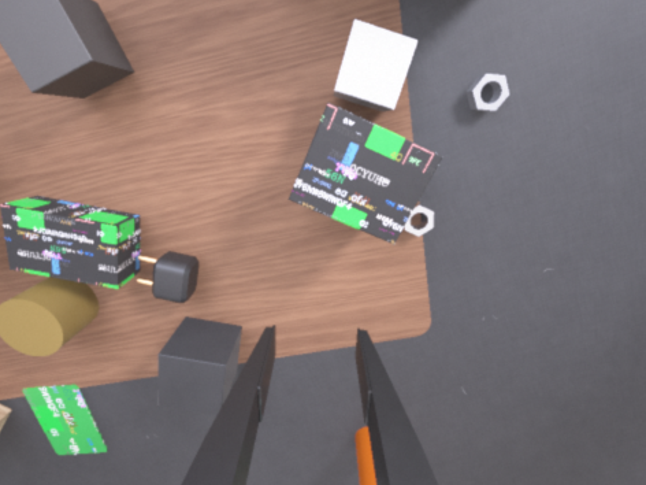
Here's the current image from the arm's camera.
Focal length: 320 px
more distant: the box at (363, 174) or the nut at (423, 224) - the nut
depth order the cylinder at (366, 467) vs the cube at (199, 365) - farther - the cylinder
range delta the point at (304, 319) minus the point at (383, 156) - 10.5 centimeters
estimated depth of the plug at (173, 276) - 21.9 centimeters
farthest of the point at (70, 371) and the point at (140, 245) - the point at (70, 371)
